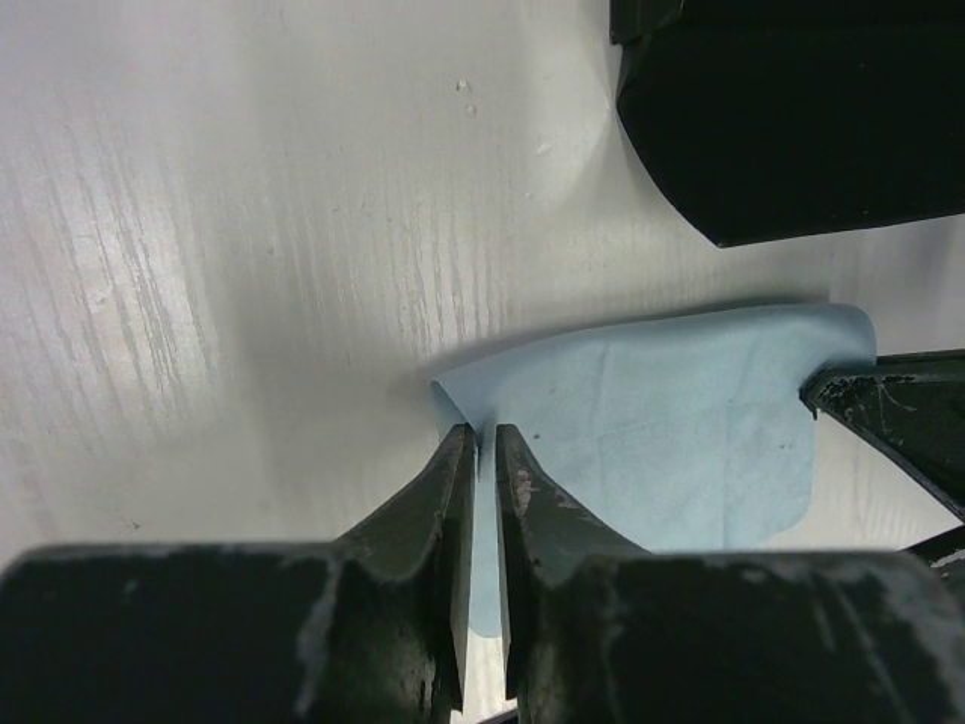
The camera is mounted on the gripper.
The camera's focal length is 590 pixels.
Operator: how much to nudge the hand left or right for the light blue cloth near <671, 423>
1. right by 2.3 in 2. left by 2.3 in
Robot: 1
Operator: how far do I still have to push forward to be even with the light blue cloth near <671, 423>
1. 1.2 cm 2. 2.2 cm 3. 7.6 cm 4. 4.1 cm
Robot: 2
